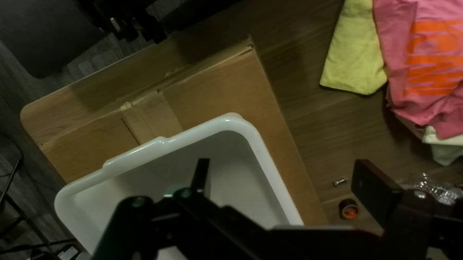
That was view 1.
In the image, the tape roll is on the right.
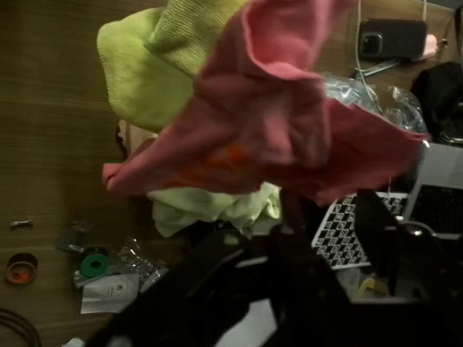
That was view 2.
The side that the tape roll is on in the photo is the left.
